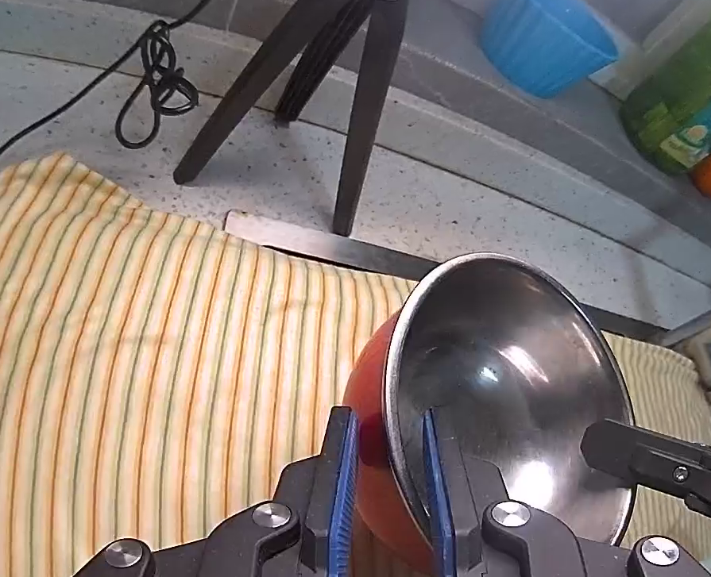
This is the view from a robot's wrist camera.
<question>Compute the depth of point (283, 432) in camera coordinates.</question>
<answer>8.2in</answer>
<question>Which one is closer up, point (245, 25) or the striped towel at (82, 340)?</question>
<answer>the striped towel at (82, 340)</answer>
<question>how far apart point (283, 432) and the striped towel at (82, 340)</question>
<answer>3.8in</answer>
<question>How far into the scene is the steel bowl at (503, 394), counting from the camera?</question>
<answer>7.1in</answer>
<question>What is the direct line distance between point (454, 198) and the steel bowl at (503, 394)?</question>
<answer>9.1in</answer>
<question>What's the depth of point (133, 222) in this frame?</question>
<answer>9.1in</answer>
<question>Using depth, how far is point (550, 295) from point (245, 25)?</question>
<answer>10.1in</answer>
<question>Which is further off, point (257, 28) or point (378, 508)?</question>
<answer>point (257, 28)</answer>
